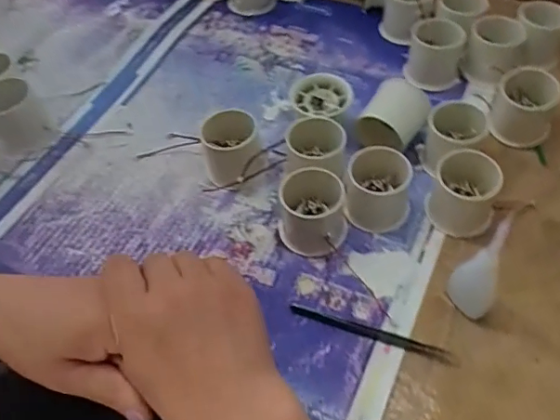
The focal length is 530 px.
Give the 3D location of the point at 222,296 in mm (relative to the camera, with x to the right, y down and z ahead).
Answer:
(-31, 47, 290)

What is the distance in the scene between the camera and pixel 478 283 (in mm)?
375

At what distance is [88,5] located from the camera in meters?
0.70

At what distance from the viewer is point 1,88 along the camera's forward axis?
20.88 inches

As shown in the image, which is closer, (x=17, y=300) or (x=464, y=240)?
(x=17, y=300)

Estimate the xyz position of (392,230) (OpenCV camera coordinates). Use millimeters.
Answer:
(95, 18, 444)

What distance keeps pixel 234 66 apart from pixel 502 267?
0.35 metres

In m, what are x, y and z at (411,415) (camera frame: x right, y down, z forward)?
(0.088, 0.138, 0.351)

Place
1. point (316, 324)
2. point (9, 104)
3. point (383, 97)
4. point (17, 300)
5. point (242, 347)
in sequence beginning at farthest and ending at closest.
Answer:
point (9, 104) → point (383, 97) → point (316, 324) → point (17, 300) → point (242, 347)

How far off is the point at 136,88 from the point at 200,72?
0.237 ft

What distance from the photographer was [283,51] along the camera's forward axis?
59.2cm

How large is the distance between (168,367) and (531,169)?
362 mm

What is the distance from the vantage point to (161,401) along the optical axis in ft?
0.92

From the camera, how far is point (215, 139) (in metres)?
0.48

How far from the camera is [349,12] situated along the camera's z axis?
642mm

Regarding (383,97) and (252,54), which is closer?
(383,97)

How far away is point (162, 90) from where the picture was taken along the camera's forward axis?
592 mm

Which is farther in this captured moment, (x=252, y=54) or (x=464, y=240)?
(x=252, y=54)

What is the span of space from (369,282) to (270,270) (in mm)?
80

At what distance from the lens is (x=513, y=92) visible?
1.548 ft

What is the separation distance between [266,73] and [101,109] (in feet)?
0.57

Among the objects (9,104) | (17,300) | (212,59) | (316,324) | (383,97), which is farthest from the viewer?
(212,59)

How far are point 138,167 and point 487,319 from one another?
338 mm
